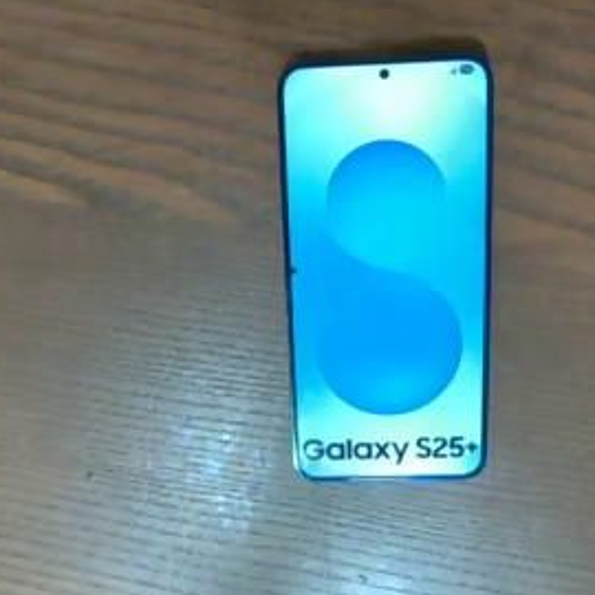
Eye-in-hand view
### narrower than 50mm, the phone? (yes/no)
No.

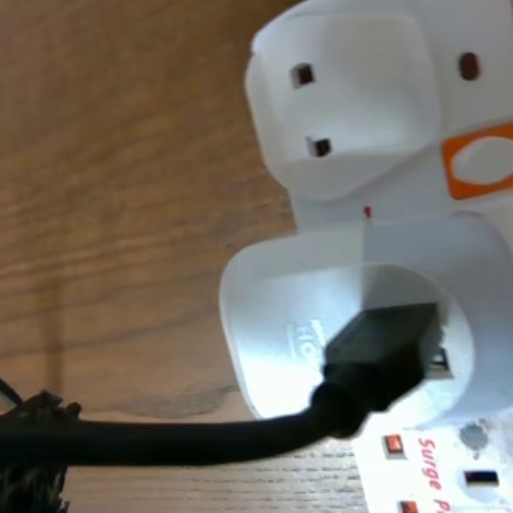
### narrower than 20mm, the white plug at pixel (340, 78)? (yes/no)
No.

